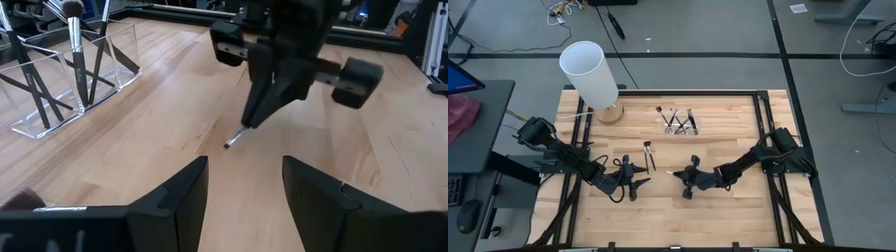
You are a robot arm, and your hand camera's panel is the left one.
Along where the gripper points, the separation between its tips and the holder at 42,105 is 0.141 m.
The left-right offset of the holder at 42,105 with respect to the end effector is 0.210 m to the left.
